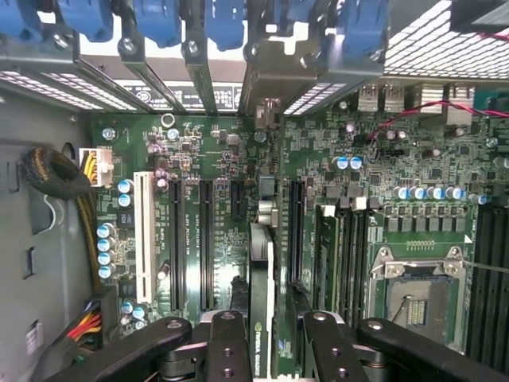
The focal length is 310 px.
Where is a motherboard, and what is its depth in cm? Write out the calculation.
Pixel: (368, 219)
Edge pixels: (99, 248), (475, 237)
Apparent span = √((475 - 99)² + (248 - 237)²) = 376 px
True span ≈ 27.0 cm
Depth = focal length · true span / apparent span = 310 · 27.0 / 376 = 22.3 cm
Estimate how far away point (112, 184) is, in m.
0.208
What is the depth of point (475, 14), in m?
0.081
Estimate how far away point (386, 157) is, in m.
0.218
